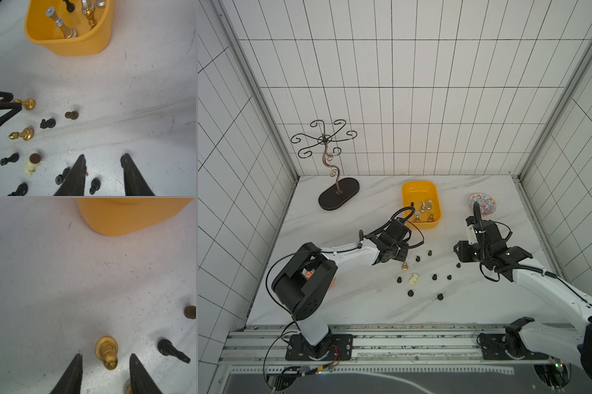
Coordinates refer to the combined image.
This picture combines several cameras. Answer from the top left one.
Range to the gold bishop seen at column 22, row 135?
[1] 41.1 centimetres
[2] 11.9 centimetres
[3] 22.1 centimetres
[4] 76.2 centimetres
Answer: 3
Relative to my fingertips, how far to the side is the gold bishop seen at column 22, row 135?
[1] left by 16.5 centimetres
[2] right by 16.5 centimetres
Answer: 1
